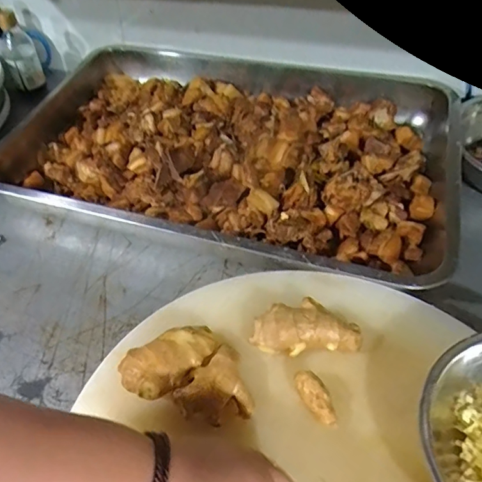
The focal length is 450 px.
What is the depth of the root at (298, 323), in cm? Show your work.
Opposite edges: (249, 339), (360, 329)
Real size ≈ 10.2 cm
Size in the image = √((360 − 249)² + (339 − 329)²) = 111 px
Distance = focal length × real size ÷ size in the image = 450 × 10.2 ÷ 111 = 41.4 cm
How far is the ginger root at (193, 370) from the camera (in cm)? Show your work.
Opposite edges: (124, 356), (253, 410)
Real size ≈ 12.1 cm
Size in the image = √((253 − 124)² + (410 − 356)²) = 140 px
Distance = focal length × real size ÷ size in the image = 450 × 12.1 ÷ 140 = 38.9 cm
